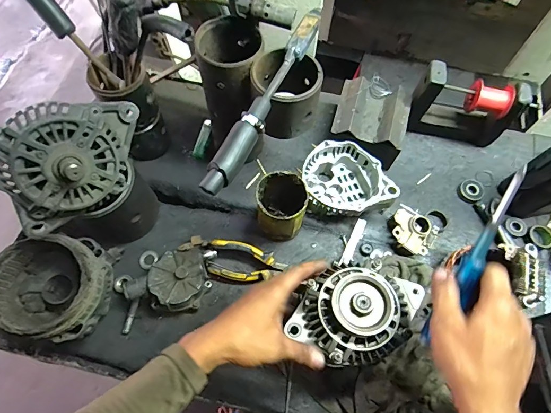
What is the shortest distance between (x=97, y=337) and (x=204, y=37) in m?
0.46

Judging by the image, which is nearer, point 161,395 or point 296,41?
point 161,395

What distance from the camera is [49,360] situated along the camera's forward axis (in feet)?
1.79

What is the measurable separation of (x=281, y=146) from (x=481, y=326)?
0.46 m

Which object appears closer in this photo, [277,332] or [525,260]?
[277,332]

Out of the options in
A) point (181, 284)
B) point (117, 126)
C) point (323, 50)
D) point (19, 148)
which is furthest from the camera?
point (323, 50)

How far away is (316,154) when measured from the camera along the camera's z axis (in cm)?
60.2

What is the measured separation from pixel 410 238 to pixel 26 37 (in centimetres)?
266.0

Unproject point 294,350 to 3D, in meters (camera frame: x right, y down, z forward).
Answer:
(0.021, 0.159, 0.388)

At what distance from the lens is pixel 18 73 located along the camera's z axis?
7.098 feet

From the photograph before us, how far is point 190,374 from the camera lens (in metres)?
0.35

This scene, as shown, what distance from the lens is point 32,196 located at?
411 mm

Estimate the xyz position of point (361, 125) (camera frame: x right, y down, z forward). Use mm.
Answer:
(145, -136, 598)

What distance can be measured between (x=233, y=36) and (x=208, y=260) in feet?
1.10

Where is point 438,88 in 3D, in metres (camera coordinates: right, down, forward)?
(0.257, -0.187, 0.561)

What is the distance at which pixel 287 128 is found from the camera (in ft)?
1.54

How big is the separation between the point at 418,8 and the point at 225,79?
220.5 cm

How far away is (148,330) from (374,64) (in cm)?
87.0

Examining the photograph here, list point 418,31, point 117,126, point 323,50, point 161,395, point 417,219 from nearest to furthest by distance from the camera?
point 161,395
point 117,126
point 417,219
point 323,50
point 418,31

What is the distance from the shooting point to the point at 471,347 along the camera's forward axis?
293 millimetres

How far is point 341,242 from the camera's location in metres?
0.59

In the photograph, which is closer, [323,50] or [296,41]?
[296,41]

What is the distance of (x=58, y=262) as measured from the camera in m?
0.53
